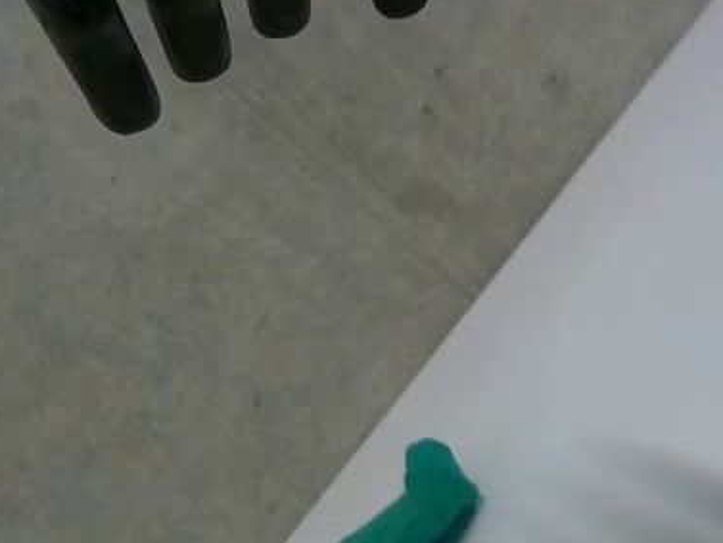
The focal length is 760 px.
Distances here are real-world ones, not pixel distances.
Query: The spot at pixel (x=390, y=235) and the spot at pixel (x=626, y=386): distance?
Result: 14.1 in
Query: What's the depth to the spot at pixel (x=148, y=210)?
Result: Around 26.2 in.
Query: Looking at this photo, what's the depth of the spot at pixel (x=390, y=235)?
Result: About 27.8 in.
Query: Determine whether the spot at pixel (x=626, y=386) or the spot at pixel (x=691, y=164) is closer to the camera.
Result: the spot at pixel (x=626, y=386)
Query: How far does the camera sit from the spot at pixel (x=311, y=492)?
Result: The spot at pixel (x=311, y=492) sits about 27.2 in away.
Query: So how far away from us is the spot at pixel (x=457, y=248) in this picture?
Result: 28.3 in or so.
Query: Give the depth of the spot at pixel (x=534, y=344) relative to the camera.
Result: Roughly 20.4 in from the viewpoint.
